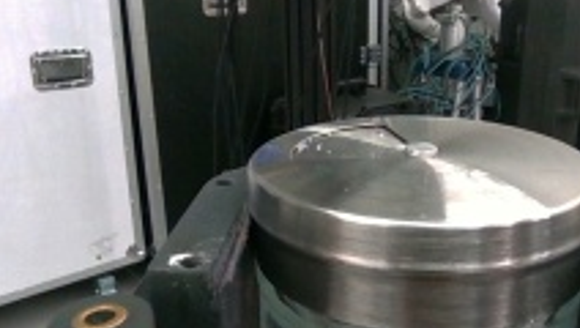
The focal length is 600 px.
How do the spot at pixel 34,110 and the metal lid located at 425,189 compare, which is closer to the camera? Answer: It's the metal lid located at 425,189.
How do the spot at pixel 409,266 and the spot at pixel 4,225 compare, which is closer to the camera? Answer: It's the spot at pixel 409,266.
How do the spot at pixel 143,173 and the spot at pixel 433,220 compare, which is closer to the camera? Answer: It's the spot at pixel 433,220.
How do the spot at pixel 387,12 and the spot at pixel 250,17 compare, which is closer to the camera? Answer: It's the spot at pixel 250,17.
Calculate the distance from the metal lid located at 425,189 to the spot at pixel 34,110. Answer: approx 1.75m
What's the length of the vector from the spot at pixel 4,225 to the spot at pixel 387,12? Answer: The distance is about 1.56m.
